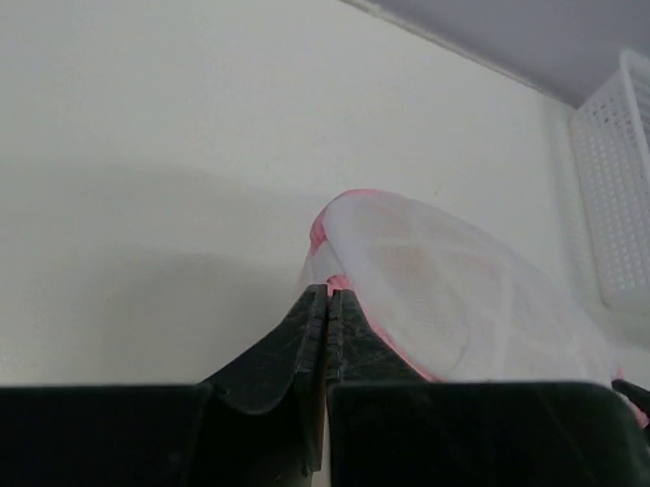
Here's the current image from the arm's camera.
Q: distance between the surface at (644, 297) and the surface at (92, 84), in inches?
Answer: Roughly 22.5 inches.
Q: distance between the surface at (66, 207) and the surface at (109, 283), in inches?
Answer: Roughly 2.1 inches.
Q: distance between the surface at (419, 135) and the surface at (639, 0), in inches?
Answer: Roughly 11.5 inches.
What depth would a depth sensor at the camera report for the surface at (92, 84), in inches?
Answer: 13.3 inches from the camera.
closer one? the surface at (644, 297) / the surface at (113, 6)
Answer: The surface at (113, 6) is closest.
For this image, determine the depth of the surface at (419, 135). Use inches.
Answer: Somewhere near 19.6 inches.
What's the distance to the surface at (66, 207) from the camera position, in inches?
Answer: 12.1 inches from the camera.
